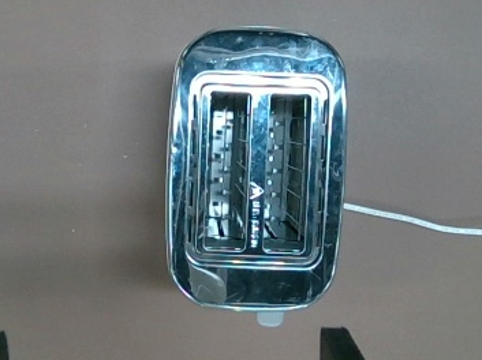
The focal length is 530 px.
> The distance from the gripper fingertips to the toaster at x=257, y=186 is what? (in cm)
31.0 cm
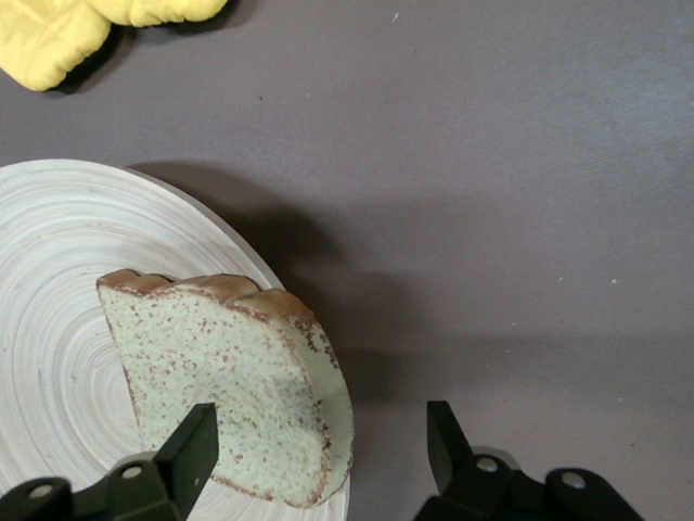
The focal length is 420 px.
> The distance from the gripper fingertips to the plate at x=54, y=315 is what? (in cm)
19.2 cm
